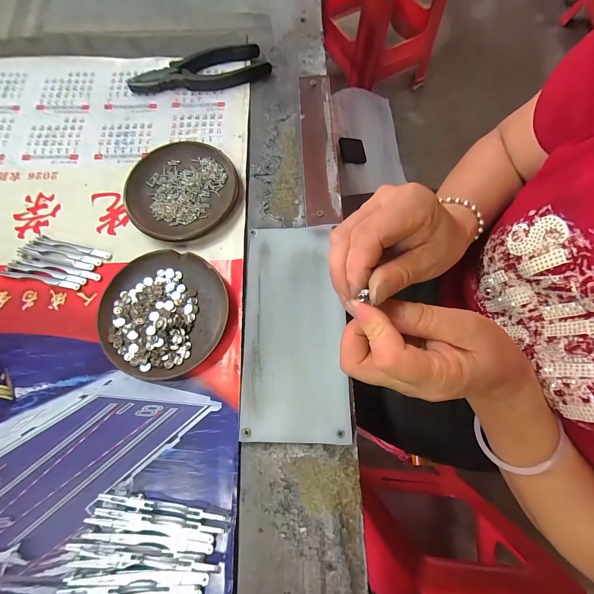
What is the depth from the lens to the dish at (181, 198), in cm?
30.4
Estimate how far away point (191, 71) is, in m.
0.34
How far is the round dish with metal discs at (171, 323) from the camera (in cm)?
26.7
